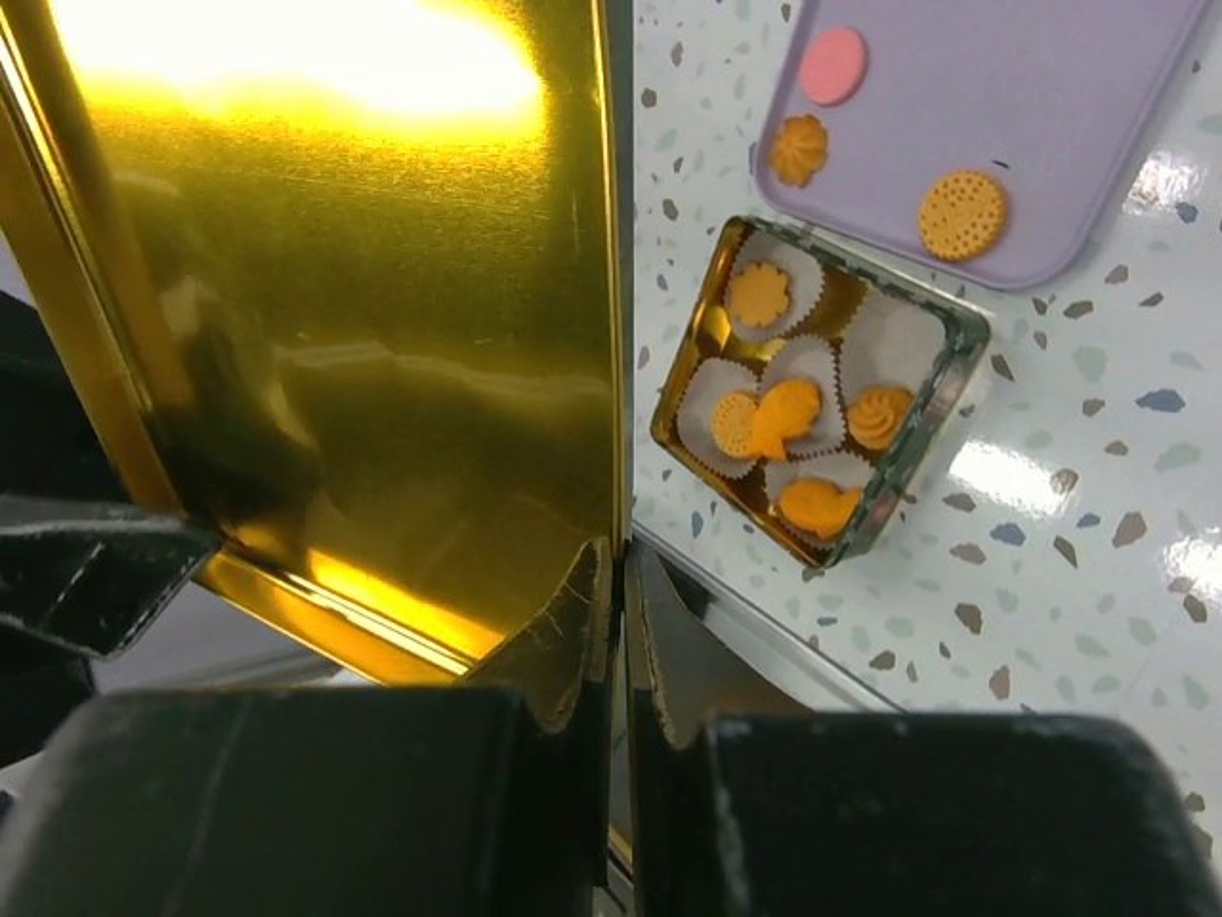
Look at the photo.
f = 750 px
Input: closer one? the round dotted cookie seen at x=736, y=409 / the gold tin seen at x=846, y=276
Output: The gold tin.
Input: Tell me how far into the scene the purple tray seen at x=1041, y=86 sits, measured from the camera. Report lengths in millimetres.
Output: 386 millimetres.
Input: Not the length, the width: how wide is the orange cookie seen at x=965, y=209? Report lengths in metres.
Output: 0.046 metres.
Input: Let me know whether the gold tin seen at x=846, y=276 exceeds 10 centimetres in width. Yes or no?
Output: Yes.
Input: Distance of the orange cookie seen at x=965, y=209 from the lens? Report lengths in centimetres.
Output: 41.0 centimetres.
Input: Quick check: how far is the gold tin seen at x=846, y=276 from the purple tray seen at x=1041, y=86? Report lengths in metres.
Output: 0.134 metres.
